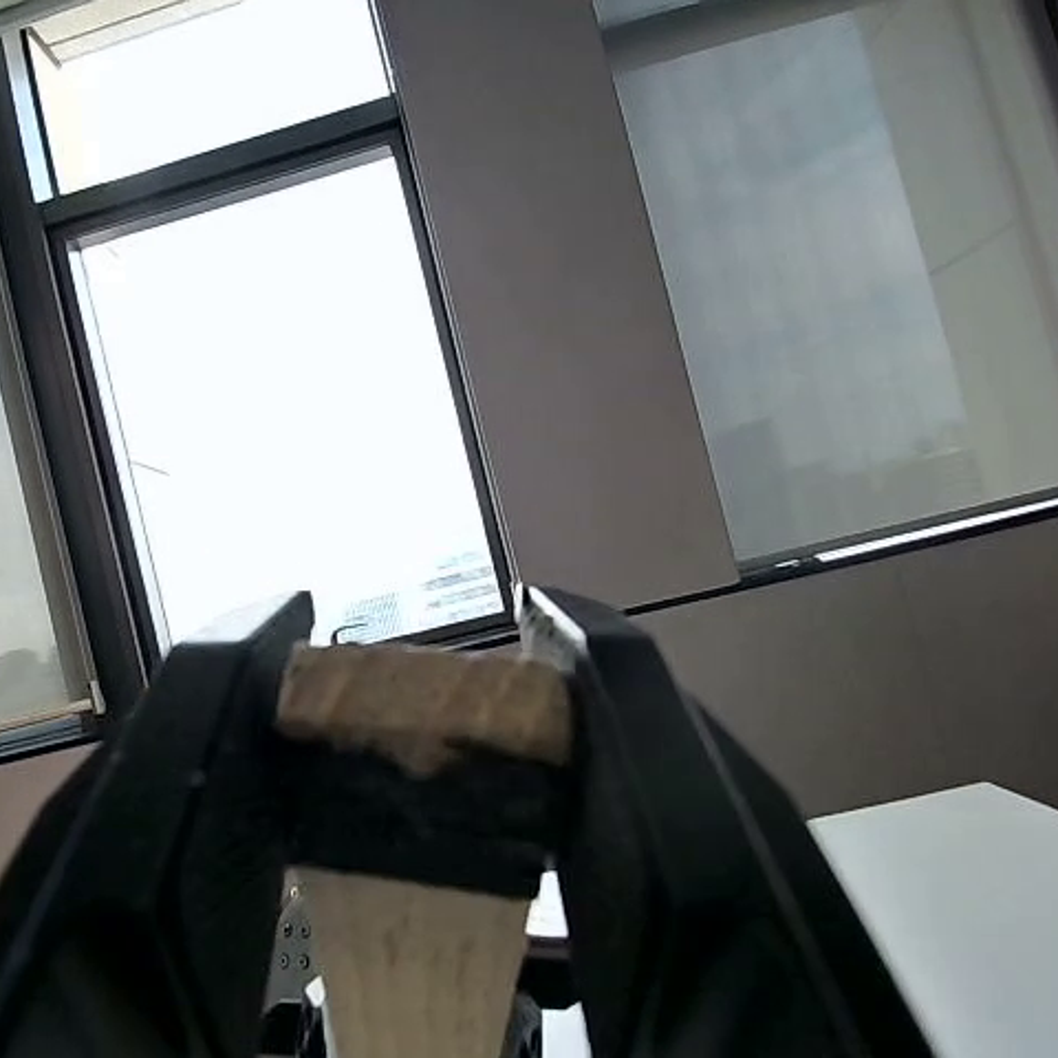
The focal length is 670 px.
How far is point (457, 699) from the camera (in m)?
0.077
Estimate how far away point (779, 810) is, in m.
0.061
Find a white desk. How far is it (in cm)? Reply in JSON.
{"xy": [990, 847], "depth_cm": 64.0}
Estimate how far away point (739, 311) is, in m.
1.532
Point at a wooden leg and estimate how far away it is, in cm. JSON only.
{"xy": [402, 970], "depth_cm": 9.4}
